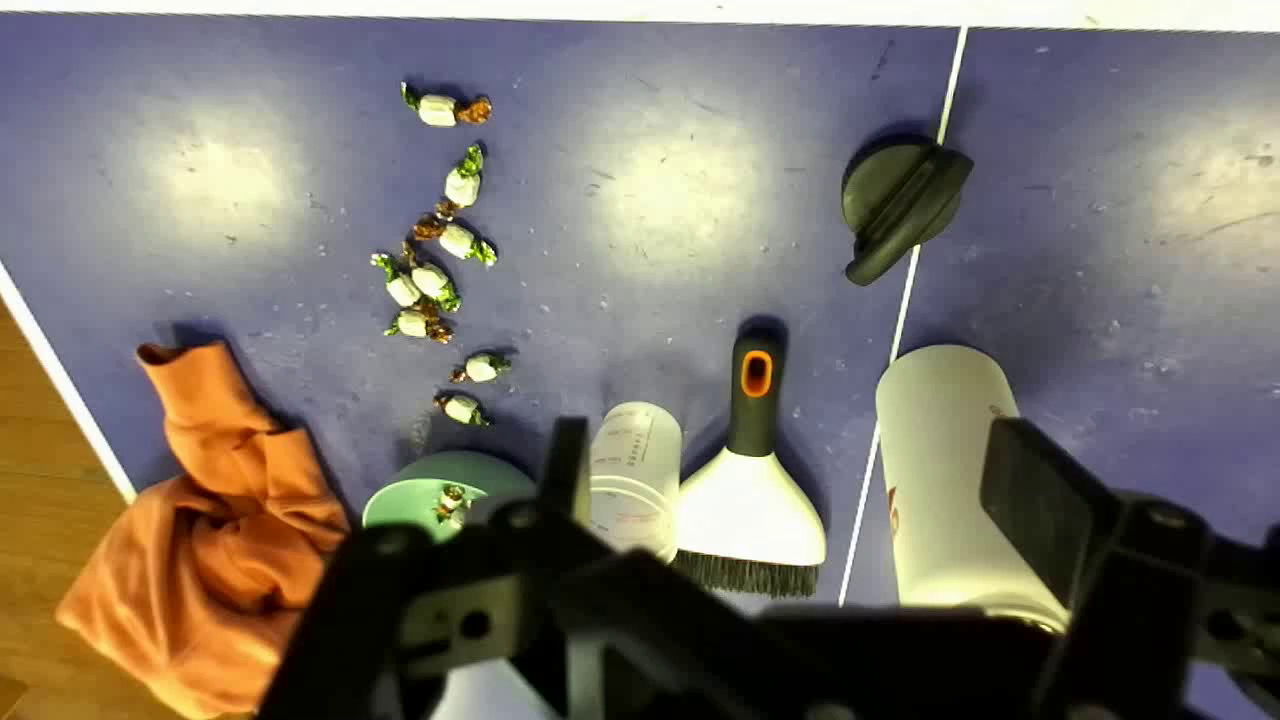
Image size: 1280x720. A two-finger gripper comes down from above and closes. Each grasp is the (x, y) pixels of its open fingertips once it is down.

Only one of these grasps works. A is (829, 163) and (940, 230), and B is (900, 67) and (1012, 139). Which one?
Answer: A

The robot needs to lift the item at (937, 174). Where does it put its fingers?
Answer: [[831, 169], [936, 227]]

